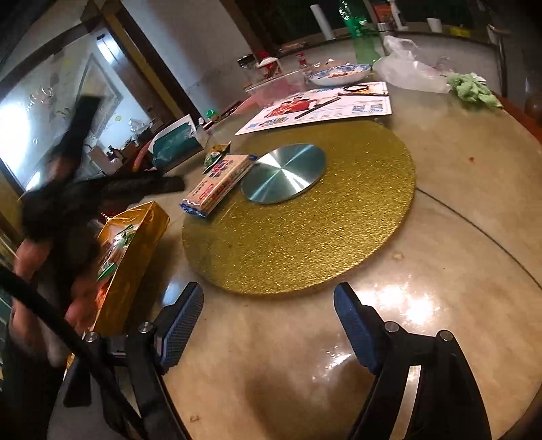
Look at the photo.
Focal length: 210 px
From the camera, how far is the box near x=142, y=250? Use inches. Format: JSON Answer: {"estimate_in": 9.8}
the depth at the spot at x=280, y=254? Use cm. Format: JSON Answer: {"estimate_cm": 19.0}
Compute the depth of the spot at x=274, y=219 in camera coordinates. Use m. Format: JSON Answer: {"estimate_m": 0.221}
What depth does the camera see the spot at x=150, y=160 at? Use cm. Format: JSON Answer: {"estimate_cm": 125.7}
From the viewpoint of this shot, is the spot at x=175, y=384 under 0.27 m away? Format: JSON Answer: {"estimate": true}
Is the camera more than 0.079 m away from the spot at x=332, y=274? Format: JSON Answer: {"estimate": true}
